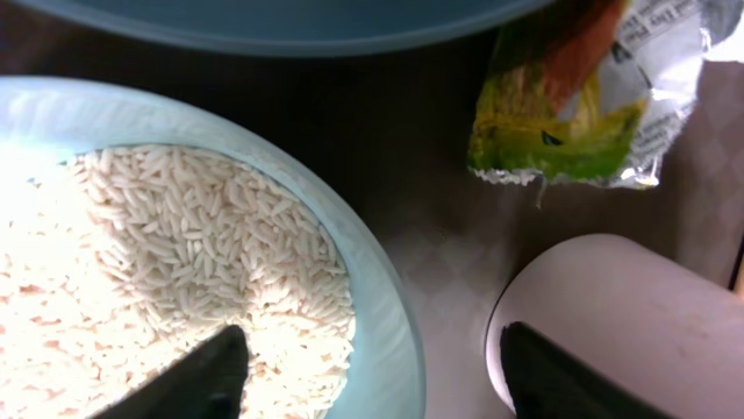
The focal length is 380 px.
Input: How far is the pale-blue bowl at [65, 116] displaced sideways from the gripper fingers, in cm?
Output: Left by 6.3 cm
Input: How far to the side of the end effector does the rice lie, in cm?
Output: Left by 5.0 cm
Input: Determine the vertical component, in the gripper camera image, of the rice's offset from the gripper's pointing line. I need it in cm.
Output: Up by 2.4 cm
Input: To have my jaws aim straight at the pale-blue bowl at [65, 116], which way in my camera view: up or down?
Output: Up
